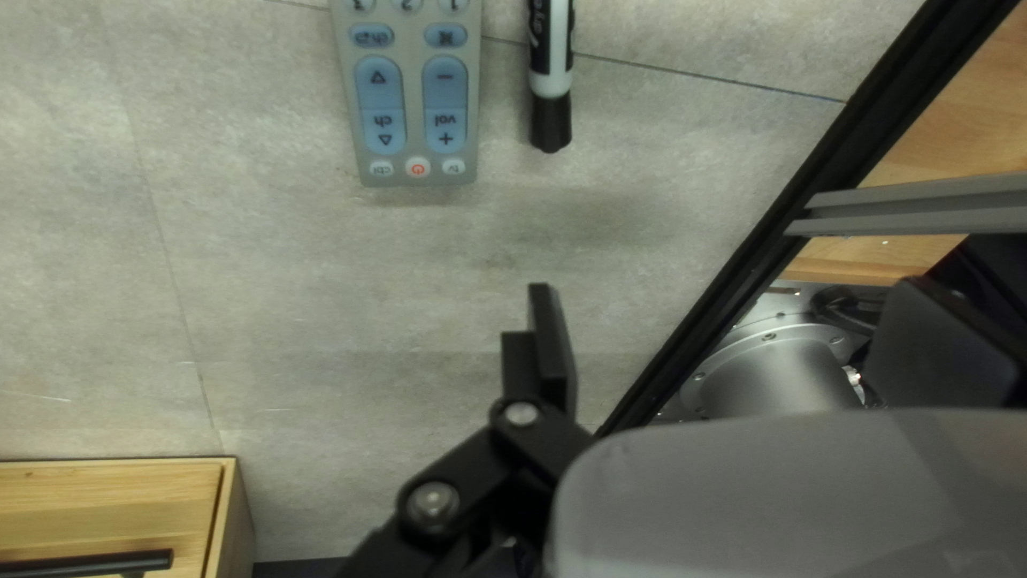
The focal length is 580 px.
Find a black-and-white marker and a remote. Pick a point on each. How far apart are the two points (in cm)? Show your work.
Black-and-white marker: pixel (550, 85), depth ≈ 21.2 cm
Remote: pixel (412, 108), depth ≈ 20.6 cm
Offset across the image ≈ 5.1 cm
Depth offset = 21.2 − 20.6 = 0.6 cm
Straight-line distance = √(offset across the image² + depth offset²) = √(5.1² + 0.6²) = 5.1 cm
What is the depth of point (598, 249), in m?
0.31
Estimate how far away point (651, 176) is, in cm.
27.4
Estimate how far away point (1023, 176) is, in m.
0.20
